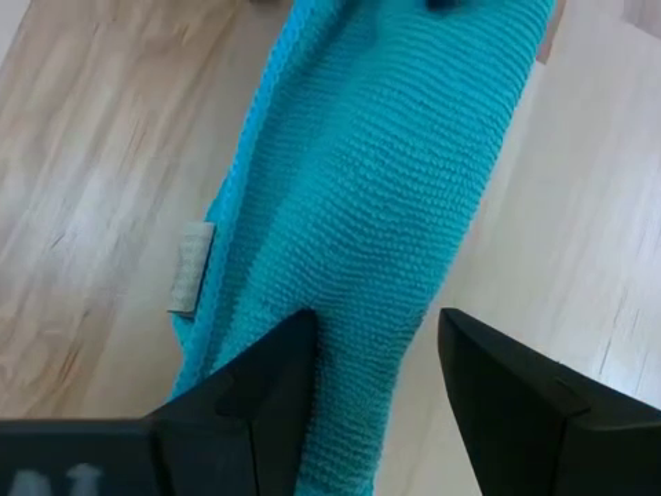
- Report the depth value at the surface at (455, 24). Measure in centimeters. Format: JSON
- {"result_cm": 10.7}
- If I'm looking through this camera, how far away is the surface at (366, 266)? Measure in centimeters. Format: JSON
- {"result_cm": 10.4}
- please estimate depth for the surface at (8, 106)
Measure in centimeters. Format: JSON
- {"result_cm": 9.7}
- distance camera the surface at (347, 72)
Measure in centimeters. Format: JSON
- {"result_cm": 11.4}
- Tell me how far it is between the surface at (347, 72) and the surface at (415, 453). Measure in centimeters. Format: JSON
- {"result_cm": 9.9}
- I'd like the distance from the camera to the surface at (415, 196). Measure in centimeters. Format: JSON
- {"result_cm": 10.5}
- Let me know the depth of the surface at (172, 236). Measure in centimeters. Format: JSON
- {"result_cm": 10.4}
